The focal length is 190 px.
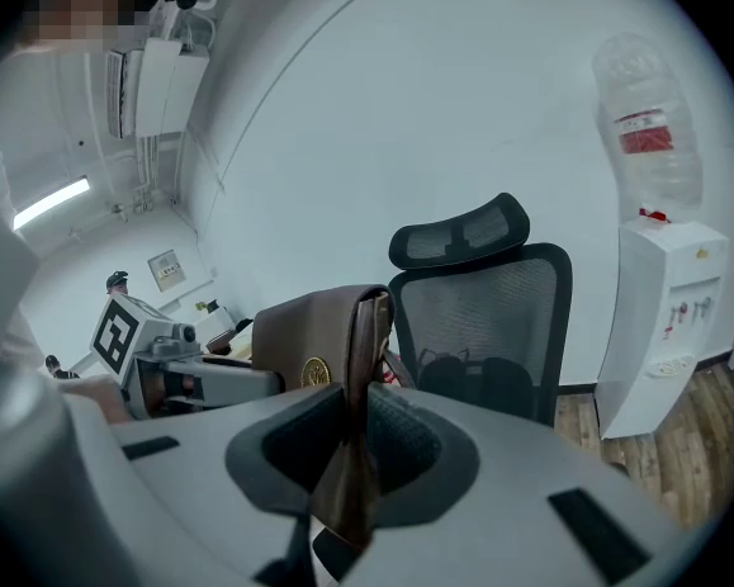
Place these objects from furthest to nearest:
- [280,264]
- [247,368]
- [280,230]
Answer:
[280,264]
[280,230]
[247,368]

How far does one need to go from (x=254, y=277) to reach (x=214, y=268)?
4.643ft

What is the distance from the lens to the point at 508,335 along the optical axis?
41.7 centimetres

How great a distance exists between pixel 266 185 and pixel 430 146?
3.491 feet

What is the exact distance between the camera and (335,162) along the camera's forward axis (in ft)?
2.62

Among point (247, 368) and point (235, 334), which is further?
point (235, 334)

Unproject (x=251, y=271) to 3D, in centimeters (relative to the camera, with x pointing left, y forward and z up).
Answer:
(117.8, 175.8, 22.1)

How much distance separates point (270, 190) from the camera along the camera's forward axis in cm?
110.2

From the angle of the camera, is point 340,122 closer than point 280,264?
Yes

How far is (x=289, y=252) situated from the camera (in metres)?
1.28

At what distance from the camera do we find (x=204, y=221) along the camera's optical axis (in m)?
1.97

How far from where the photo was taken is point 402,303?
647 millimetres

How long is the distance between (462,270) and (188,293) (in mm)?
3593

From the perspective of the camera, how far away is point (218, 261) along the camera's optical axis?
7.358 ft

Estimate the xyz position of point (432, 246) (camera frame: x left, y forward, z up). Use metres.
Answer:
(-0.183, 0.509, 0.129)

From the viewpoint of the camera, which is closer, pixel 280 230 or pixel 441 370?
pixel 441 370

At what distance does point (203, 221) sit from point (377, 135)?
8.679 ft

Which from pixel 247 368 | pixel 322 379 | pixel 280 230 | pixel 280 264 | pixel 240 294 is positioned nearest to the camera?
pixel 322 379

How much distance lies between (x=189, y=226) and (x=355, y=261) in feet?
10.78

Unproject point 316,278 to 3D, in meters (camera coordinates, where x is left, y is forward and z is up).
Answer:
(0.339, 1.249, 0.102)

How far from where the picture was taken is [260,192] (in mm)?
1160

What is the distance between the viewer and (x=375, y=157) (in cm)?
70.5

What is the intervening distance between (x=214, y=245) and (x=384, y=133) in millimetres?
2545
